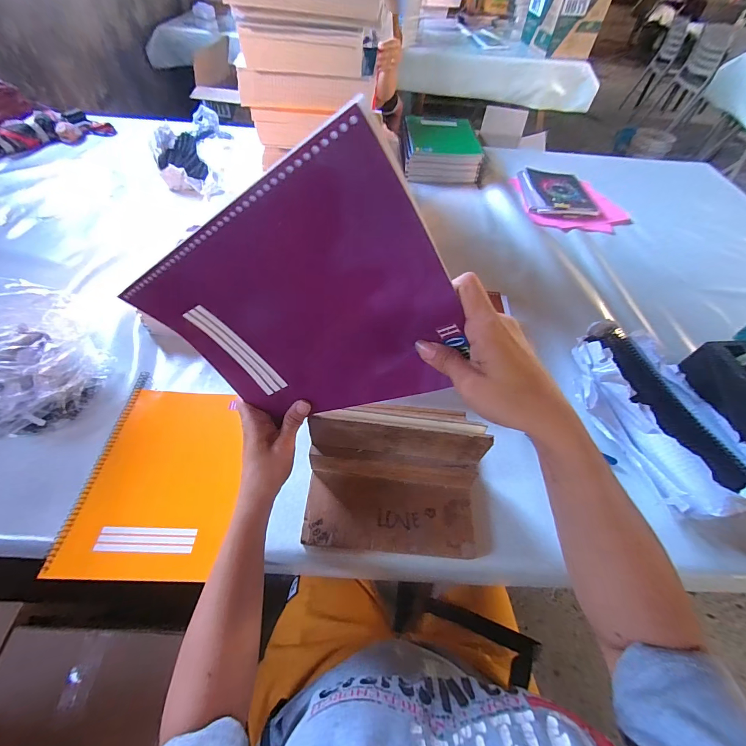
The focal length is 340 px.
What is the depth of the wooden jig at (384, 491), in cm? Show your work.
Opposite edges: (301, 527), (487, 527)
Real size ≈ 21.8 cm
Apparent size = 487 - 301 = 186 px
Distance from the camera = focal length · real size / apparent size = 340 · 21.8 / 186 = 39.8 cm
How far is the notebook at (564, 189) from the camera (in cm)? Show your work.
Opposite edges: (522, 194), (598, 206)
Real size ≈ 22.0 cm
Apparent size = √((598 - 522)² + (206 - 194)²) = 77 px
Distance from the camera = focal length · real size / apparent size = 340 · 22.0 / 77 = 97.1 cm
